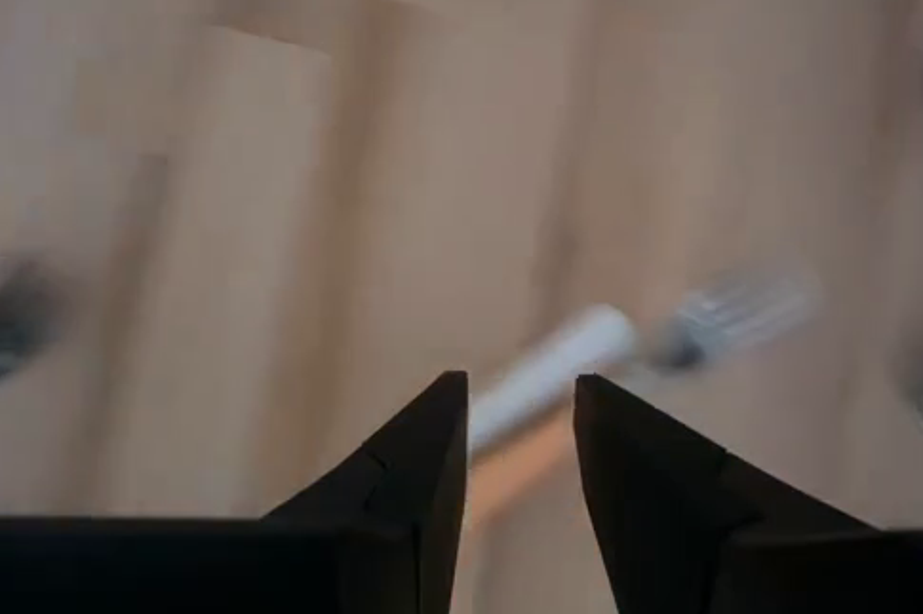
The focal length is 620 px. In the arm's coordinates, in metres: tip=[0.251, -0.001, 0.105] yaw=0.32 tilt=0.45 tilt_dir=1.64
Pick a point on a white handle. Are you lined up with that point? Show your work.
White handle: at (558, 360)
Going straight down, the gripper lands at: (467, 380)
Offset right in the image ≈ 0.033 m
Offset up in the image ≈ 0.007 m
Image right, in the arm's axes = (cos(yaw), sin(yaw)) = (cos(0.32), sin(0.32)) = (0.949, 0.315)
Image up, in the arm's axes = (-sin(yaw), cos(yaw)) = (-0.315, 0.949)
Move = offset right × image right + offset up × image up = 0.033 × (0.949, 0.315) + 0.007 × (-0.315, 0.949) = (0.029, 0.017) m
New position = tip + move = (0.251, -0.001) + (0.029, 0.017) = (0.280, 0.016) m
Distance to move = √(0.029² + 0.017²) = 0.034 m
Lined up (within 0.02 m)? 0.034 ≥ 0.02, so no
